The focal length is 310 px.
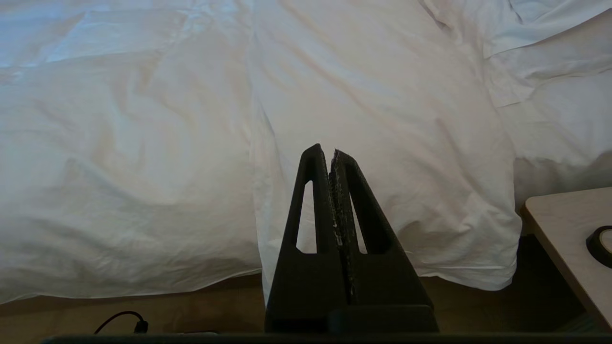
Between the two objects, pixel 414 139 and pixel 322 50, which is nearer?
pixel 414 139

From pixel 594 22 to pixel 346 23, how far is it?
0.389 metres

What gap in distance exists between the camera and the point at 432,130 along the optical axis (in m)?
0.418

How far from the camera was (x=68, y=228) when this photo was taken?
17.61 inches

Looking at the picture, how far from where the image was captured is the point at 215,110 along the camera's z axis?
50.4 cm

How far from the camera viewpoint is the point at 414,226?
1.393 feet

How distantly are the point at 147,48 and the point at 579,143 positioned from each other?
0.853m

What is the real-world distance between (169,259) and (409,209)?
36.3 cm

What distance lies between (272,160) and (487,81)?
0.394 meters

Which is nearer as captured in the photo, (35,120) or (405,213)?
(405,213)

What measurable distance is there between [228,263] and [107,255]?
7.31 inches

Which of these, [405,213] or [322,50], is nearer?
[405,213]

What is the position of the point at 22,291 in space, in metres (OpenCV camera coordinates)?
(-0.474, 0.196, 0.509)

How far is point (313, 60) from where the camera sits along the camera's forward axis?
1.628 feet

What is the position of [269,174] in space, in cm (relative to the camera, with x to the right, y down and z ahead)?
(-5.3, 0.1, 43.9)

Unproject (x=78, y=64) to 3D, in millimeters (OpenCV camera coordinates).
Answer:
(-492, -237, 658)

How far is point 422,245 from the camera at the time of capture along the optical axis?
0.456 m

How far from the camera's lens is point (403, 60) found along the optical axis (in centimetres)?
46.1

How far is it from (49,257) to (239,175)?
0.320 meters

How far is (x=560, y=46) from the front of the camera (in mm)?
498

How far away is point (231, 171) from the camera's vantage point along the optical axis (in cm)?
44.7
